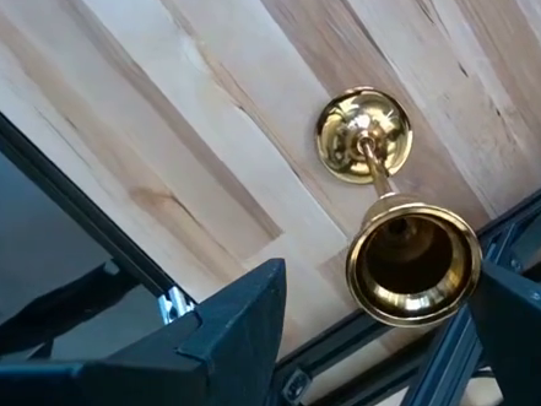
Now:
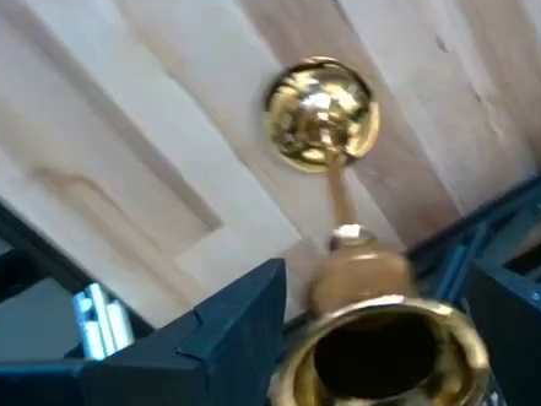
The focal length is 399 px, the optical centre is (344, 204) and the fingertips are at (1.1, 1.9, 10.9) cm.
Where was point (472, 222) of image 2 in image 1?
[502, 223]
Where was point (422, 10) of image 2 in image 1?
[445, 43]
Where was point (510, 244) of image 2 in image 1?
[540, 243]
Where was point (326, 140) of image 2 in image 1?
[369, 154]
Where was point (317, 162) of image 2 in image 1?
[362, 174]
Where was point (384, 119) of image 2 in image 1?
[417, 136]
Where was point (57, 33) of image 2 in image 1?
[156, 82]
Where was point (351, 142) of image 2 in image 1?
[389, 158]
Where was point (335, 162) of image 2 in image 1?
[378, 173]
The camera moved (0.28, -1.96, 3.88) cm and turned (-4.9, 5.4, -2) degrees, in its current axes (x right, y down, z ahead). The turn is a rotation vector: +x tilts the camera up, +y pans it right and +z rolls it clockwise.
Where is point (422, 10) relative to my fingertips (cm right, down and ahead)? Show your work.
Match in image 1: (445, 43)
Lens distortion: small
Without the rotation = (445, 43) rotated by (4.9, -5.4, 2) degrees = (415, 9)
Shift in x = 415 - 422 = -7 px, too small to triangulate
Depth ≈ 21.7 cm
Right of the camera ≈ 4.3 cm
Down from the camera ≈ -10.7 cm
Offset = (right, down, depth) - fingertips = (4.3, -10.7, 21.7) - (1.1, 1.9, 10.9) = (3.2, -12.6, 10.8) cm
Between the fingers? no
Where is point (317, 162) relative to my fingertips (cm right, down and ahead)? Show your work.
Match in image 1: (362, 174)
Lens distortion: small
Without the rotation = (362, 174) rotated by (4.9, -5.4, 2) degrees = (326, 139)
Shift in y = 139 - 162 = -23 px
Pixels from centre = 139 - 204 = -65 px
Depth = (focal length * move down - pixels from centre * move ahead) / shift = (399 * (-1.96) - (-65) * 3.88) / (-23) = (-782.04 - (-252.2)) / (-23) = -529.84 / (-23) = 23.0 cm
Right of the camera = (x - centre x) * depth / focal length = (317 - 344) * 23.0 / 399 = -1.6 cm
Down from the camera = (y - centre y) * depth / focal length = (162 - 204) * 23.0 / 399 = -2.4 cm
Offset = (right, down, depth) - fingertips = (-1.6, -2.4, 23.0) - (1.1, 1.9, 10.9) = (-2.7, -4.3, 12.1) cm
Between the fingers? no
